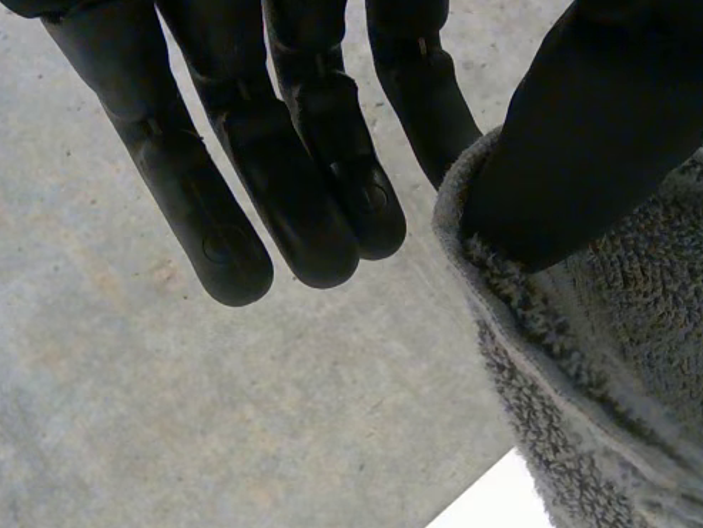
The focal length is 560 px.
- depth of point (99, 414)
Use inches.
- 24 inches
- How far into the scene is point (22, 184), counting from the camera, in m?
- 0.64 meters
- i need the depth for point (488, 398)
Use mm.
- 657 millimeters
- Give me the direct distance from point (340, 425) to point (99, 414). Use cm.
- 26 centimeters
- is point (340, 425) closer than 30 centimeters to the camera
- No
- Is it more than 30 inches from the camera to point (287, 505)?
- No
